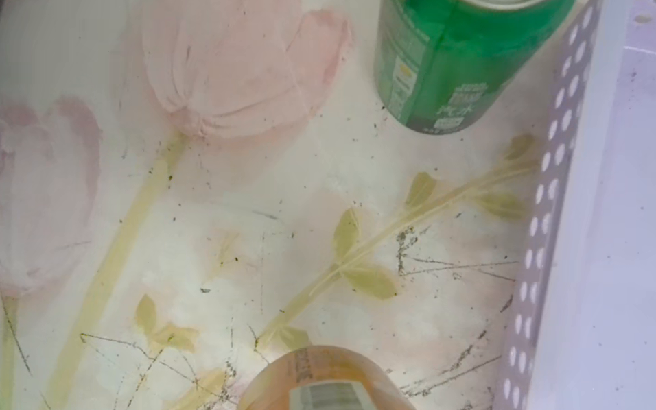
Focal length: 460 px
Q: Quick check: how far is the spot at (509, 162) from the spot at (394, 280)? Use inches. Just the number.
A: 3.3
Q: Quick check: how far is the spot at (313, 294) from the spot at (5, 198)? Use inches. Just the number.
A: 6.8
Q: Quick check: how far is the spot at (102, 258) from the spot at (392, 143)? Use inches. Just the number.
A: 6.5
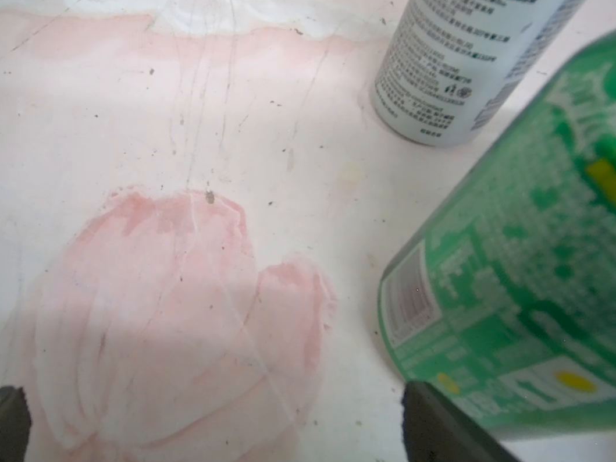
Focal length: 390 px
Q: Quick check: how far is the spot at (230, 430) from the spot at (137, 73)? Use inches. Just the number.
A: 6.8
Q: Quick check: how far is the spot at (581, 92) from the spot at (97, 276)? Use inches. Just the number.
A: 6.0
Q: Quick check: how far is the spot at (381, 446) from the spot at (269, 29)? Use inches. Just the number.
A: 8.3
